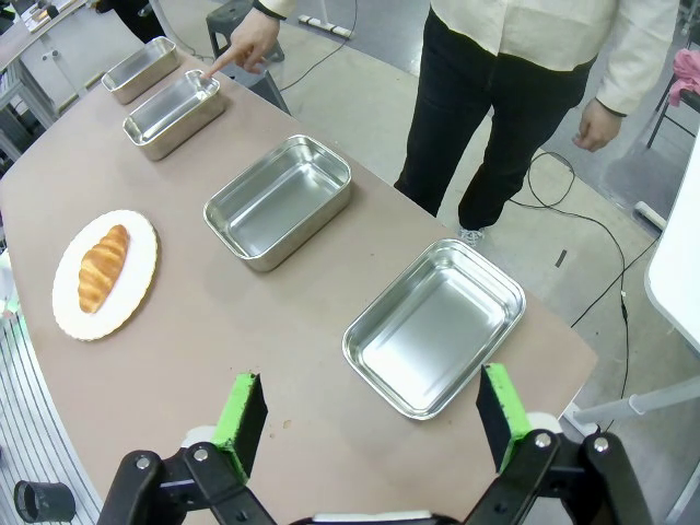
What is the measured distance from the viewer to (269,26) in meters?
0.57

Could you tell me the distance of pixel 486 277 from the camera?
16.92 inches

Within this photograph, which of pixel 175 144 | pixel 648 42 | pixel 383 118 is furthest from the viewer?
pixel 383 118

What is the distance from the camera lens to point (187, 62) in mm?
777

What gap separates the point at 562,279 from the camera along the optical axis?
1.38 meters

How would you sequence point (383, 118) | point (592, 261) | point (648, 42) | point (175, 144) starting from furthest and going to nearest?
1. point (383, 118)
2. point (592, 261)
3. point (175, 144)
4. point (648, 42)

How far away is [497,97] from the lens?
70.1cm

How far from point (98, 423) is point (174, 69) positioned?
2.484 ft

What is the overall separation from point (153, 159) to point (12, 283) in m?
0.54

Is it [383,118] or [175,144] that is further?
[383,118]

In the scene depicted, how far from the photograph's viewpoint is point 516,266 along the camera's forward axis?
4.713 ft

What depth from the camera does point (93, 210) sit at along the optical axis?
61.4cm

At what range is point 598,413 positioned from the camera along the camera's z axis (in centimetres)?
93.5

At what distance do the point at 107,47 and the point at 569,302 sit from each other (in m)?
3.66

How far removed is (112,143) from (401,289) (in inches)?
26.43

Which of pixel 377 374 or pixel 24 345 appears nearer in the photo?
pixel 377 374

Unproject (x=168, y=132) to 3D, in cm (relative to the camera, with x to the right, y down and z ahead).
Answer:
(-31.2, -23.6, 60.1)

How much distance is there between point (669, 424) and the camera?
41.41 inches

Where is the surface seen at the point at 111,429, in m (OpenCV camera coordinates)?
(-0.327, 0.217, 0.438)

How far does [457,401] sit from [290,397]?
0.625 feet

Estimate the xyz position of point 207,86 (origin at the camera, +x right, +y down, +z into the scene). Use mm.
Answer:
(-276, -353, 670)

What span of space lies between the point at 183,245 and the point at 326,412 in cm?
32.1

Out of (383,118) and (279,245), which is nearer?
(279,245)
